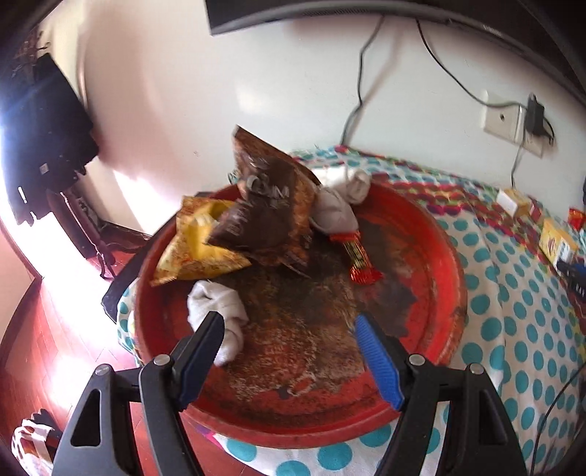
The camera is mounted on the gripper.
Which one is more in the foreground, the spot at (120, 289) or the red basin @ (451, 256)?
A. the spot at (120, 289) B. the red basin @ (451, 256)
B. the red basin @ (451, 256)

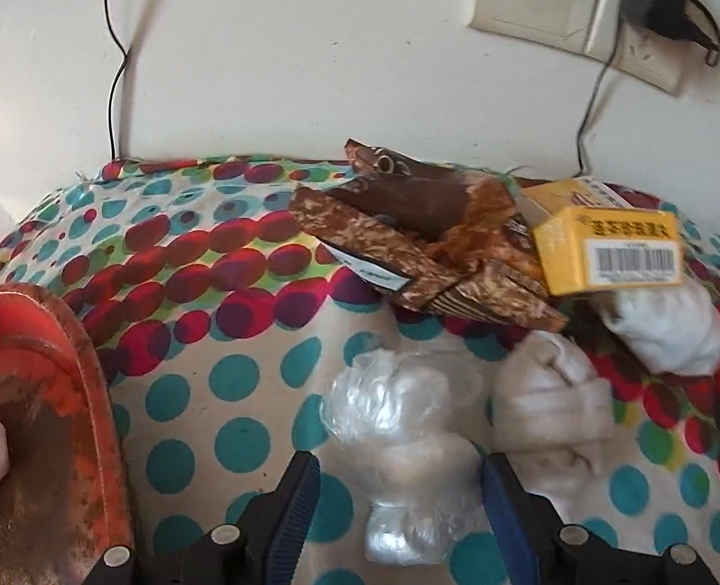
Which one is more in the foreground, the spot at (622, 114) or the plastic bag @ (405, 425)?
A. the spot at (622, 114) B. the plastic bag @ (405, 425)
B. the plastic bag @ (405, 425)

